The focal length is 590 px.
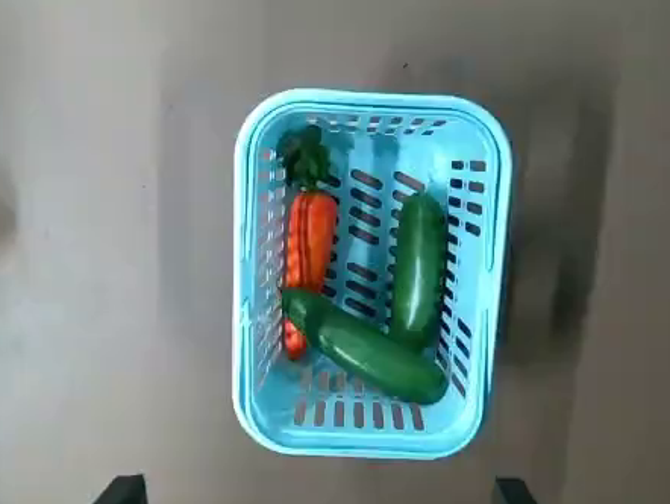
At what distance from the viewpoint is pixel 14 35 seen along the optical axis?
0.56m

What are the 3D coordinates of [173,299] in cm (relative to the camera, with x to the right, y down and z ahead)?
(-16.2, 4.9, 59.5)

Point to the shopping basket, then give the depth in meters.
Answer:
(372, 275), 0.582 meters

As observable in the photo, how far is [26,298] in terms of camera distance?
59.8 cm

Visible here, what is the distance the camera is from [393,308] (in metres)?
0.56

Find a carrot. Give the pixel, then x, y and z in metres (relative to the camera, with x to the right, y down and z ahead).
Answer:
[308, 239], at (-0.024, -0.011, 0.540)

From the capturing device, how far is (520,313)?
1.930ft

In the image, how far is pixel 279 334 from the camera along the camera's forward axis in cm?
55.9

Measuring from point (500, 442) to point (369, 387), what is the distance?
0.18 m

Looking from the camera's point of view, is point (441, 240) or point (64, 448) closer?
point (441, 240)

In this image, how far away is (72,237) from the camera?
58.7 cm

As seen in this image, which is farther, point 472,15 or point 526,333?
point 526,333

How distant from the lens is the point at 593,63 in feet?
1.80

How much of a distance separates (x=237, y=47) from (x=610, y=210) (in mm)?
391

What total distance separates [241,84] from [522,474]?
0.49 metres

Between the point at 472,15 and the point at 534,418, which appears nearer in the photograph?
the point at 472,15

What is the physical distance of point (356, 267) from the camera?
0.58 meters

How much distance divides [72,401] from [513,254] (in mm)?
479

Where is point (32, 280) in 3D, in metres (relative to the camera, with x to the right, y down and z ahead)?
(-0.302, 0.029, 0.595)
